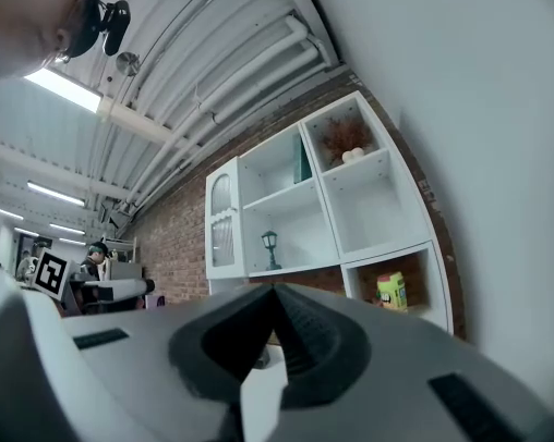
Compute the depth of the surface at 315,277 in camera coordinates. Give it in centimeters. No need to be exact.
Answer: about 88cm
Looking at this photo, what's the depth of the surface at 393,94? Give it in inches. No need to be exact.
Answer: about 23in
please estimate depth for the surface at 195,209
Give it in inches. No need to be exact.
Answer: about 65in
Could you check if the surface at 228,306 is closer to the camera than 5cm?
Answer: nope
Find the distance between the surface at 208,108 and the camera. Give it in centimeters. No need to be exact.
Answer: about 110cm
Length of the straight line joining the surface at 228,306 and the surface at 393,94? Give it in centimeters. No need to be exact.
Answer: about 104cm
